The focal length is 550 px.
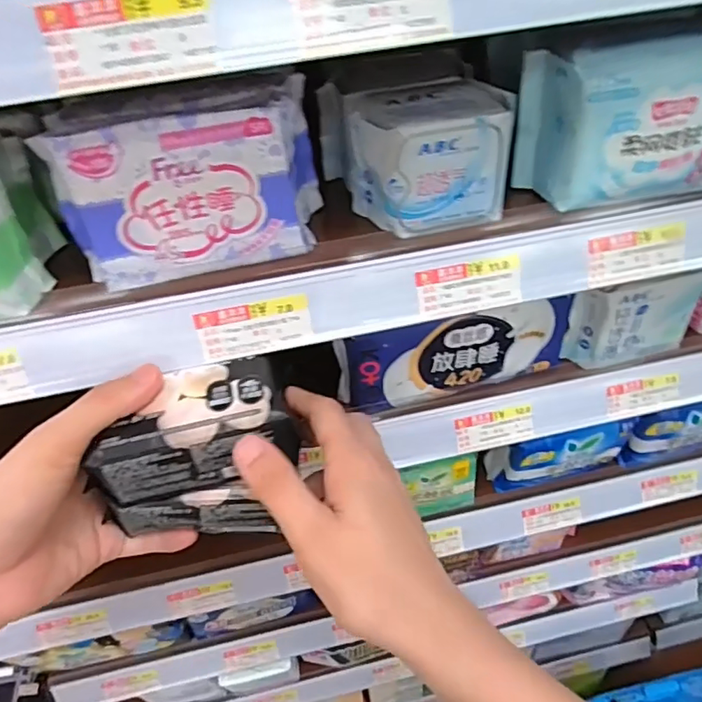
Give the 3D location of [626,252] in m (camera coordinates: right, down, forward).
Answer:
(0.169, -0.060, 0.339)

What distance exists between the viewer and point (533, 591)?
69.6 cm

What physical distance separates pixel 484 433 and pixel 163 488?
0.815 ft

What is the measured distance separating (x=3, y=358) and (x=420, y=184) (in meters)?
0.249

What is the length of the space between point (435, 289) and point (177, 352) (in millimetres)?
154

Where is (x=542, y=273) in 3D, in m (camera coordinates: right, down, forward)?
(0.117, -0.047, 0.336)

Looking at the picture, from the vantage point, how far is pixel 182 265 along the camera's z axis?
31.1cm

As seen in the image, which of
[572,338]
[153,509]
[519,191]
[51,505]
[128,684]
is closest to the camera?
[51,505]

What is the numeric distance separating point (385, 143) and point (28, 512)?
257 mm

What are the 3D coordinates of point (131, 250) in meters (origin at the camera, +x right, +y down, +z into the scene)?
(-0.118, -0.054, 0.298)

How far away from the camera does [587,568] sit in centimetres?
70.3

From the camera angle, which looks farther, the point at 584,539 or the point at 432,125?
the point at 584,539

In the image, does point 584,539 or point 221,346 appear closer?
point 221,346

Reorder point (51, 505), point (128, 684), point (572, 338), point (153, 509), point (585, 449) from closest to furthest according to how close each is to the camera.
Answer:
point (51, 505), point (153, 509), point (572, 338), point (585, 449), point (128, 684)

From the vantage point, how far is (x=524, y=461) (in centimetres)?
51.0

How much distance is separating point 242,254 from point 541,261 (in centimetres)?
17.7

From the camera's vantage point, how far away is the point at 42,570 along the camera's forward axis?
27.7cm

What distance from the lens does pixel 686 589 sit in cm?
86.3

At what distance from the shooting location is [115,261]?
11.80 inches

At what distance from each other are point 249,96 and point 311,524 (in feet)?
0.720

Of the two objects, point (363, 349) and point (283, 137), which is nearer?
point (283, 137)

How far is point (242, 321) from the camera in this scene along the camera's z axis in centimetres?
31.4

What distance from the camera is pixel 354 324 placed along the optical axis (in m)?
0.327
